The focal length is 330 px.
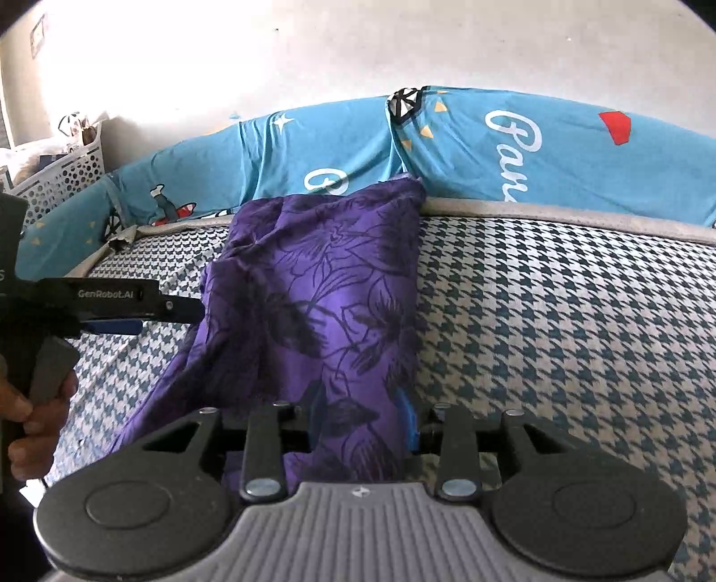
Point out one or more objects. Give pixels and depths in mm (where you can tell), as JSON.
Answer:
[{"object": "plain pale wall", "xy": [358, 53], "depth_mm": 460}, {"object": "white perforated basket", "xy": [62, 175]}, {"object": "blue padded rail", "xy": [559, 156], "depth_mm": 392}, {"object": "purple cloth", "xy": [322, 313], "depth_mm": 287}]

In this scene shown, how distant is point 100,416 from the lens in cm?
26.2

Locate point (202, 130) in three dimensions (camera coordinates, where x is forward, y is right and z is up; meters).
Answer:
(0.607, -0.353, 0.400)

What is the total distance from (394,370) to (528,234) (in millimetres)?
286

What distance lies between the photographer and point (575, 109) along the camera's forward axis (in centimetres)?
36.6

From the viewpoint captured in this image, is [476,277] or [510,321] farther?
[476,277]

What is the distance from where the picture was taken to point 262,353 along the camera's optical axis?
0.270 metres

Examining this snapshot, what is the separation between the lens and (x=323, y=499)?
0.176 ft

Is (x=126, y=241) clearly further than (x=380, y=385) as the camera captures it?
Yes

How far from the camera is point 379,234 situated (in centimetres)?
32.9

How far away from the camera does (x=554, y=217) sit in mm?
410

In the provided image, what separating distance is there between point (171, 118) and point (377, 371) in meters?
0.762

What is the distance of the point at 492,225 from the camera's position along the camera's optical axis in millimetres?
420

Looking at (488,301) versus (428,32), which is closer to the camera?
(488,301)

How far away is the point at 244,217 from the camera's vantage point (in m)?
0.392

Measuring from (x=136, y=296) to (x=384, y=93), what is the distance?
1.745 feet

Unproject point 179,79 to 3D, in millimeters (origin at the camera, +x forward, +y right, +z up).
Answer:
(531, -405, 515)

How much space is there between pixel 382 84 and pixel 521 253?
383 millimetres
